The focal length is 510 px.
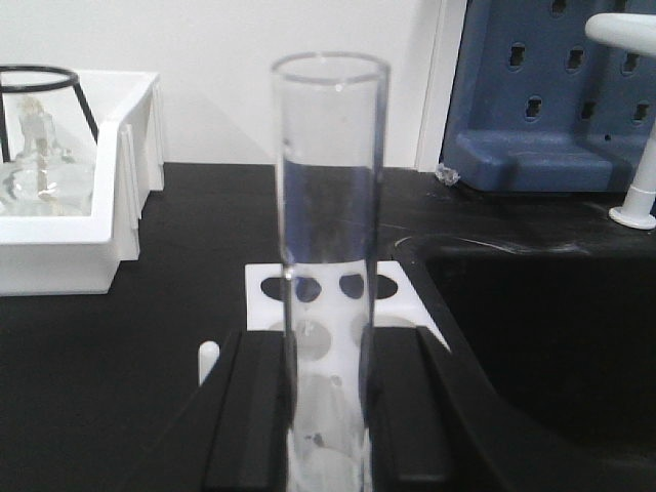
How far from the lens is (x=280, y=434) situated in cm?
8.6

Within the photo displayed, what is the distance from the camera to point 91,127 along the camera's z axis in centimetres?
41.0

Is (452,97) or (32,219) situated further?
(452,97)

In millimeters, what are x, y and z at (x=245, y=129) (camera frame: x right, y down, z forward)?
(-97, -121, 594)

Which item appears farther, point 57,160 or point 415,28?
point 415,28

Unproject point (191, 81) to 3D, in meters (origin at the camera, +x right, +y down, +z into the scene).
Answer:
(-0.152, -0.168, 0.564)

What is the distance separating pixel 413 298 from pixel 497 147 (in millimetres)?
358

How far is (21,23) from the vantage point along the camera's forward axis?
525 mm

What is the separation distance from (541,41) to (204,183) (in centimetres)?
39.3

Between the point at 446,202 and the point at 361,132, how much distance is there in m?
0.490

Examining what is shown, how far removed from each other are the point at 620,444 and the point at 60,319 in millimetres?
568

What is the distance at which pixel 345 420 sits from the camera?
0.352 feet

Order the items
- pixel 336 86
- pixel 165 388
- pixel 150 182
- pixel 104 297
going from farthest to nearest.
pixel 150 182 > pixel 104 297 > pixel 165 388 > pixel 336 86

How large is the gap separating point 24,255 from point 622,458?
61.5 centimetres

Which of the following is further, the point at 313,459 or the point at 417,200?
the point at 417,200

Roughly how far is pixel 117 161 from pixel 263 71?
10.61 inches

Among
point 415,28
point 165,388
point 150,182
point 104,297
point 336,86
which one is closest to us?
point 336,86

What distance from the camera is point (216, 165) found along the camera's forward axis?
604mm

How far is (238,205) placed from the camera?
1.716 ft

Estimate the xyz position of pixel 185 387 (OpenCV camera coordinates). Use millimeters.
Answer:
(-83, 89, 295)

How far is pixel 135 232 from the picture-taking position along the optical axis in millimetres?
386

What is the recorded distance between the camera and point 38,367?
0.999 ft

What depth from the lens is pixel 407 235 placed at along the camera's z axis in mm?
485
